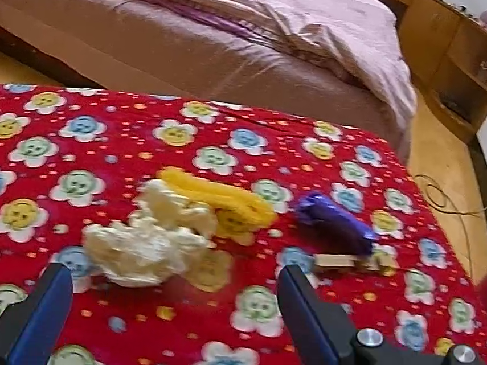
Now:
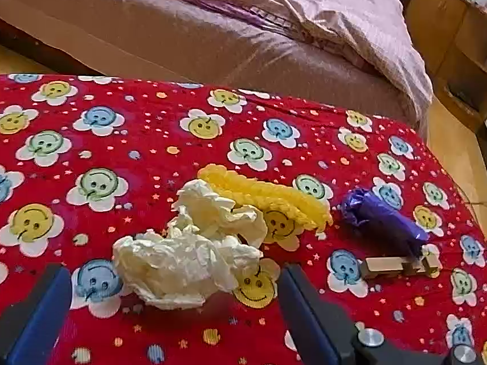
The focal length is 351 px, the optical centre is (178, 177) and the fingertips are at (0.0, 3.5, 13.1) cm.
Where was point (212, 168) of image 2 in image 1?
[170, 170]
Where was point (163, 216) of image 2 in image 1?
[129, 210]
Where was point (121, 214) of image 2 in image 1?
[96, 209]
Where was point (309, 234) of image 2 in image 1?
[264, 232]
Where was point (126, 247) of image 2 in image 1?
[94, 232]
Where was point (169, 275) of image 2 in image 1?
[129, 257]
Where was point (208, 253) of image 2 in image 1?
[162, 240]
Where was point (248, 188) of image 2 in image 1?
[205, 188]
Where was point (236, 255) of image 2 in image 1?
[185, 243]
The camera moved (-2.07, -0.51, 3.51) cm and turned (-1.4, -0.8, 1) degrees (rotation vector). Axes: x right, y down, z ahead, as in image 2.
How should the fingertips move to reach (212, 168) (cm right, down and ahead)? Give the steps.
In image 1: (170, 170)
Lens distortion: small
With the camera's turn undone = (170, 170) rotated by (1.4, 0.8, -1) degrees = (175, 162)
Disparity in x = 175 - 212 = -37 px
Pixels from centre = 175 - 178 = -3 px
Depth = (focal length * move right - pixels from centre * move ahead) / disparity = (351 * (-2.07) - (-3) * 3.51) / (-37) = (-726.57 - (-10.53)) / (-37) = -716.04 / (-37) = 19.4 cm
Right of the camera = (x - centre x) * depth / focal length = (212 - 178) * 19.4 / 351 = 1.9 cm
Down from the camera = (y - centre y) * depth / focal length = (168 - 177) * 19.4 / 351 = -0.5 cm
From the fingertips = (right, down, depth) - fingertips = (1.9, -0.5, 19.4) - (0.0, 3.5, 13.1) = (1.9, -4.0, 6.3) cm
Between the fingers? no
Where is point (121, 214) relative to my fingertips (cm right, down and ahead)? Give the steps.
In image 1: (96, 209)
Lens distortion: too large to triangulate
Depth by eye ≈ 21.8 cm
Right of the camera = (x - centre x) * depth / focal length = (121 - 178) * 21.8 / 351 = -3.5 cm
Down from the camera = (y - centre y) * depth / focal length = (214 - 177) * 21.8 / 351 = 2.3 cm
From the fingertips = (right, down, depth) - fingertips = (-3.5, 2.3, 21.8) - (0.0, 3.5, 13.1) = (-3.5, -1.2, 8.7) cm
Between the fingers? no
